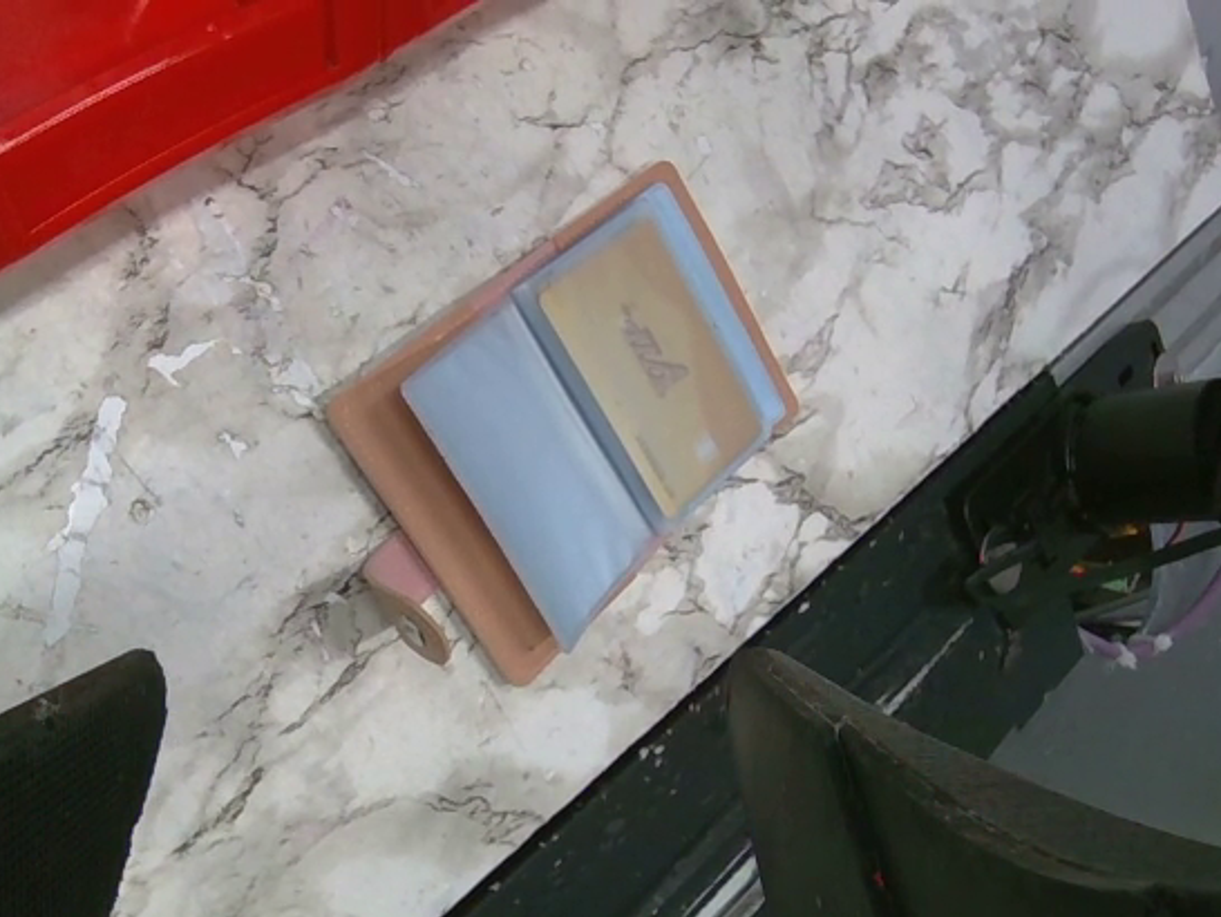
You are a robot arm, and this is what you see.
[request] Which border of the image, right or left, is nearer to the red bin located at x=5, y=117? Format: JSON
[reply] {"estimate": "left"}
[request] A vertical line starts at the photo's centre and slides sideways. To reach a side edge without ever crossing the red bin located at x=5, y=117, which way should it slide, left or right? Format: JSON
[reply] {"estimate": "right"}
